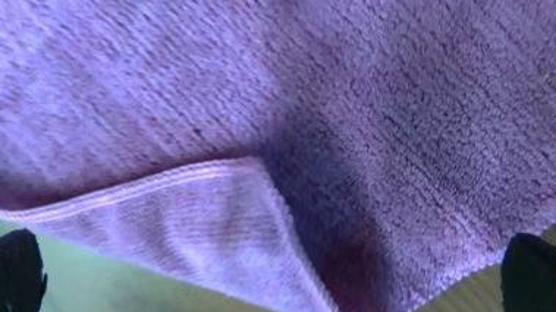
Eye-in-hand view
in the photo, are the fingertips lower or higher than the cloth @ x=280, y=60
lower

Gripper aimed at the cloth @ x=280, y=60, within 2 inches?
yes

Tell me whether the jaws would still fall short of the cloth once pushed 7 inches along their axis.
no

